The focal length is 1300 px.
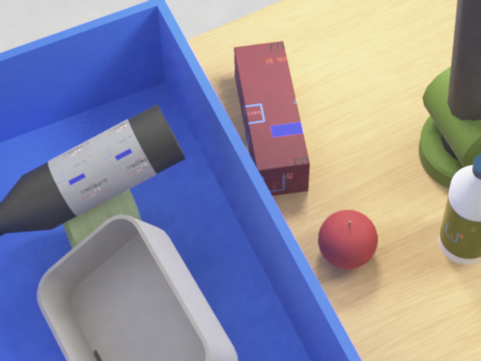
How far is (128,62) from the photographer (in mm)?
1762

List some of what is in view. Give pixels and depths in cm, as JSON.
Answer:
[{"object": "box", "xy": [271, 117], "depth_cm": 172.0}]

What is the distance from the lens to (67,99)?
1771mm

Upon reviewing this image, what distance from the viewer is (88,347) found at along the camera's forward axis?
160.6 centimetres

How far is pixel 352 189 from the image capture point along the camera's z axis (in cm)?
173.9

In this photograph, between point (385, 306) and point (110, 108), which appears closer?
point (385, 306)

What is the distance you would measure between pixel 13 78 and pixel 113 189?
234 mm

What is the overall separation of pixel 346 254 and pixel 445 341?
0.164m

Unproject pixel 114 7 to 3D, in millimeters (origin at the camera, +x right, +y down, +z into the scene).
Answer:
(-270, -370, 2786)

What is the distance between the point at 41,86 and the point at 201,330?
1.462 ft

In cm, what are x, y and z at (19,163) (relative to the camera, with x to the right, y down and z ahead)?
(-30.1, -2.3, 176.5)

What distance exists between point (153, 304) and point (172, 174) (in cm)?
23.3

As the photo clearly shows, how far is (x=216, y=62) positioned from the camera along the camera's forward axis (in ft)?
6.091

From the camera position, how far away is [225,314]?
164.0 centimetres

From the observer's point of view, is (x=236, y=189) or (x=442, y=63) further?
(x=442, y=63)

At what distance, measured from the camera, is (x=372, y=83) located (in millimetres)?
1833

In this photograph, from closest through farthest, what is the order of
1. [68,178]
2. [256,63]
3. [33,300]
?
[68,178]
[33,300]
[256,63]

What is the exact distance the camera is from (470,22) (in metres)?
1.474
